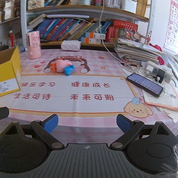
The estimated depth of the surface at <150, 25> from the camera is 0.535 m.
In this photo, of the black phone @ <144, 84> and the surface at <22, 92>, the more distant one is the black phone @ <144, 84>.
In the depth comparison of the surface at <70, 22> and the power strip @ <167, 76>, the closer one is the power strip @ <167, 76>.
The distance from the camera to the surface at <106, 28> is 0.657 m.
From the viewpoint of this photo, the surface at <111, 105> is 0.288 m away.
